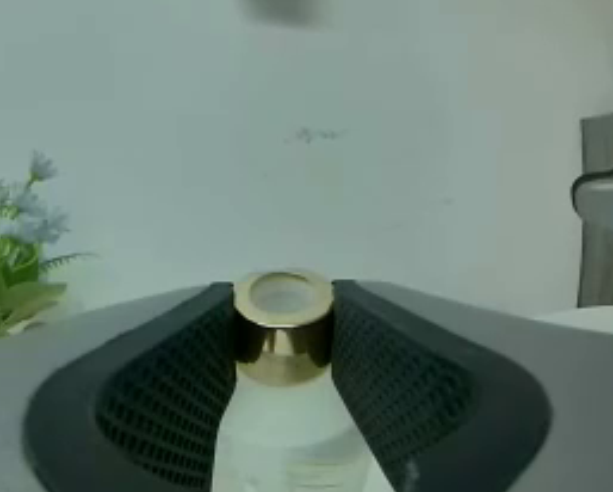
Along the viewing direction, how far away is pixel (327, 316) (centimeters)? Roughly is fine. It's roughly 12 centimeters from the lens.
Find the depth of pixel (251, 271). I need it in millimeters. Depth: 437 millimeters.
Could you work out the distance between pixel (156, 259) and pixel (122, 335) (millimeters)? Straight line: 314 millimeters.
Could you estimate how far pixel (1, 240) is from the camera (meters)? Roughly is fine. That's 0.19 meters.
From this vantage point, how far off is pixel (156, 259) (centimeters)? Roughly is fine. Estimated at 38 centimeters.
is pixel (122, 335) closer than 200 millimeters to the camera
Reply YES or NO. YES.
